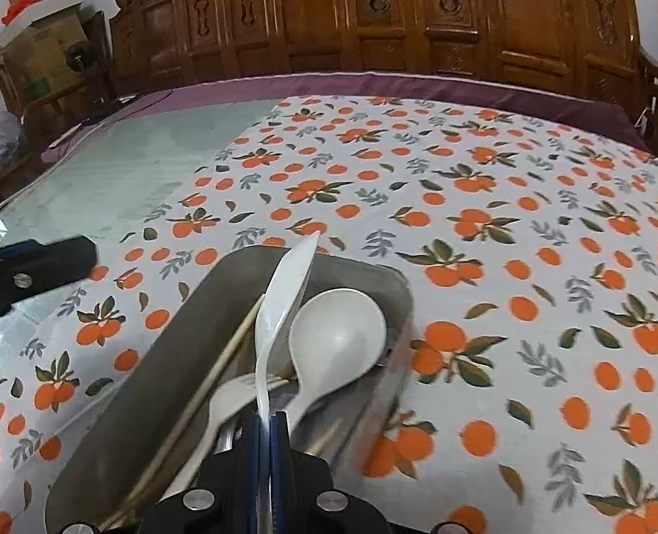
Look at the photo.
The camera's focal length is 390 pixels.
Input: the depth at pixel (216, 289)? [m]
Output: That's 0.233m.
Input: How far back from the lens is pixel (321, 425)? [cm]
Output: Maybe 19.9cm.
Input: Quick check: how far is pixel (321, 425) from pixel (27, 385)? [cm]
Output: 25.7cm
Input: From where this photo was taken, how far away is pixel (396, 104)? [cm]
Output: Roughly 54.8cm from the viewpoint.
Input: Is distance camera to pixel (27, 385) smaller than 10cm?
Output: no
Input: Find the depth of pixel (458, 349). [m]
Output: The depth is 0.229m.
